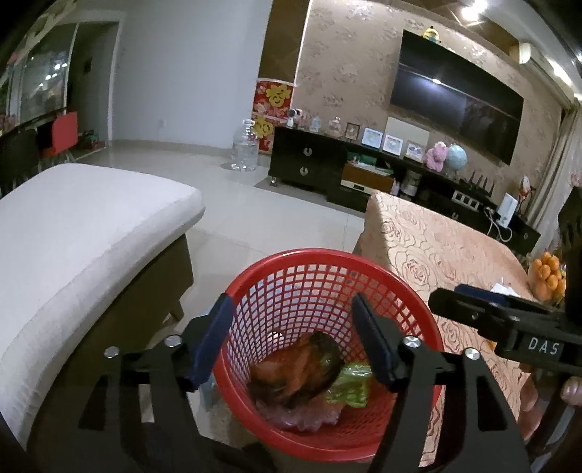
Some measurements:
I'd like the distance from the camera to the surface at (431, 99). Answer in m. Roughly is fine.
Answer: 1.17 m
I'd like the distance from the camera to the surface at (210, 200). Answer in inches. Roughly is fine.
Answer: 51 in
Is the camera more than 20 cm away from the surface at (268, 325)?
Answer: yes
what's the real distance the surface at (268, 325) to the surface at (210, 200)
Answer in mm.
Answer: 1188 mm
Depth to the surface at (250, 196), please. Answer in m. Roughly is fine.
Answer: 1.41 m
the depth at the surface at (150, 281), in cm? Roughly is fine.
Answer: 38 cm
